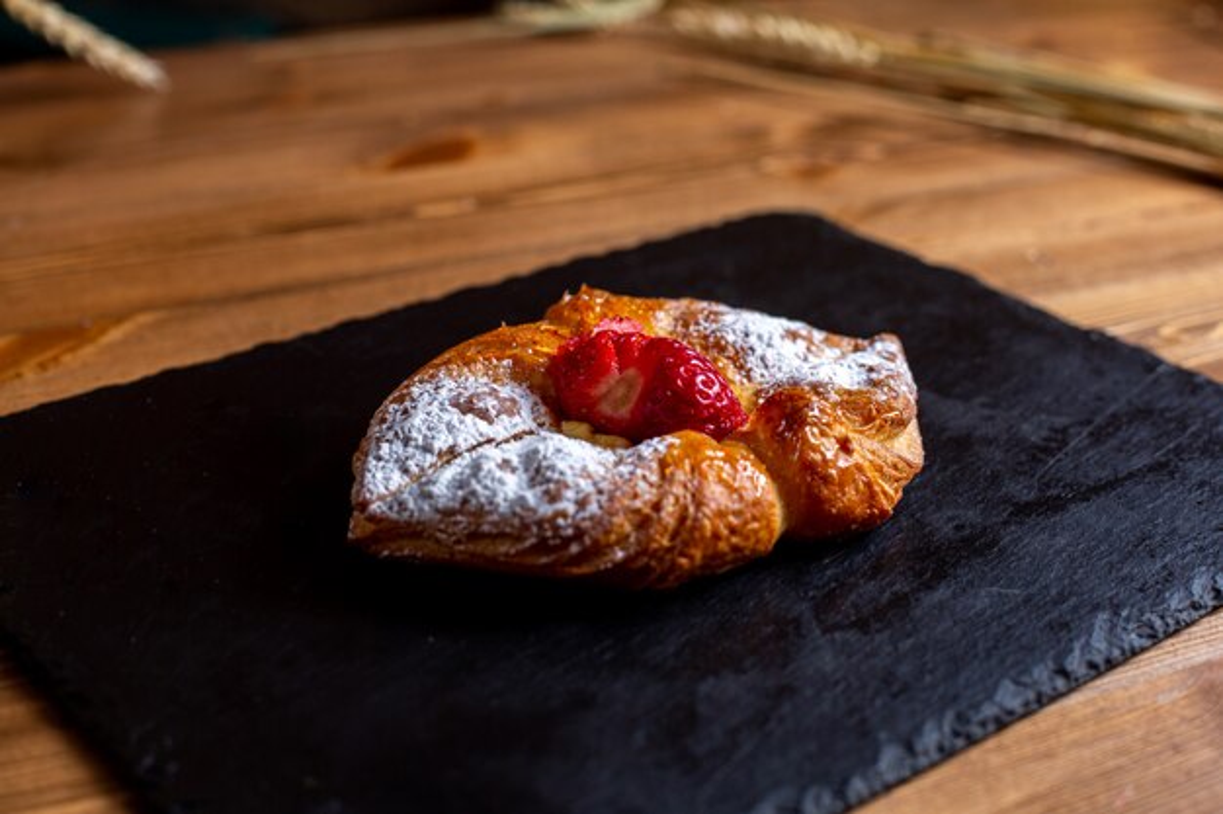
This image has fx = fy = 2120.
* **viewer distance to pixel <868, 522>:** 43.1 centimeters
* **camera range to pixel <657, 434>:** 42.5 centimeters
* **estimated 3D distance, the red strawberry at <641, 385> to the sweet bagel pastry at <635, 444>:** 1.2 centimeters
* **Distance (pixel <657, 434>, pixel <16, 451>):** 14.3 centimeters
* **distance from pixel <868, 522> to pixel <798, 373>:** 4.0 centimeters
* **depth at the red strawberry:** 42.8 centimeters
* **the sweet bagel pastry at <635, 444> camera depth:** 42.9 centimeters
